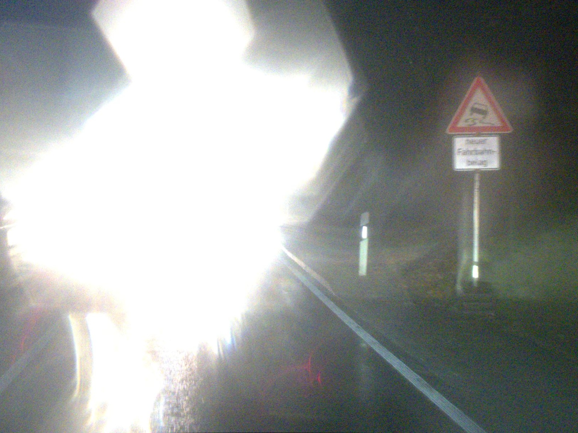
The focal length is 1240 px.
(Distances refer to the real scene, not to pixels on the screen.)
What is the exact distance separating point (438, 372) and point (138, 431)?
3.57m

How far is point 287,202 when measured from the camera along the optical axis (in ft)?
164

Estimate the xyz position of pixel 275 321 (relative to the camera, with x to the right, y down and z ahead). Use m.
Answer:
(-0.53, 4.23, 49.93)

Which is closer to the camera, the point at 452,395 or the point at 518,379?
the point at 452,395

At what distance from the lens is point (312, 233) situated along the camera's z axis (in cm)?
4054

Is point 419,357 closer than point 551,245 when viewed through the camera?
Yes

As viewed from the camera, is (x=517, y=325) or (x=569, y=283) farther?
(x=569, y=283)

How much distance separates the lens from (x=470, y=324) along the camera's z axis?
15.1 meters

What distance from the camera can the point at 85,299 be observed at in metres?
17.5

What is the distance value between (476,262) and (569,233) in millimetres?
1620

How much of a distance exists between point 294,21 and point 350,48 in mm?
5994

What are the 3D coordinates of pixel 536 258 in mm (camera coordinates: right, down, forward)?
(3355, 571, 16827)

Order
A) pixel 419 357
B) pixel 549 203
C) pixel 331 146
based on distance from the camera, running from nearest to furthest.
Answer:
1. pixel 419 357
2. pixel 549 203
3. pixel 331 146

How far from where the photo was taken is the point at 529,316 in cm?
1534

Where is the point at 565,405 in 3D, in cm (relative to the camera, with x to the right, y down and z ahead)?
(206, 140, 926)

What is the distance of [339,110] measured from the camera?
163ft

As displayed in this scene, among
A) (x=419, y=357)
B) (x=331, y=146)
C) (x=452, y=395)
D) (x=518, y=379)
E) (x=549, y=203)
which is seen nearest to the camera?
(x=452, y=395)

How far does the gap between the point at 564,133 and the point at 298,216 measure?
1211 inches

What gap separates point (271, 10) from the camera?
56186 mm

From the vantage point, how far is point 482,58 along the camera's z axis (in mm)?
23113

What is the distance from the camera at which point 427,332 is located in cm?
1406

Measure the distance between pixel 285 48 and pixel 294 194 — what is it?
24.1 feet

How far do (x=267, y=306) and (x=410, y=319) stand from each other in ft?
113
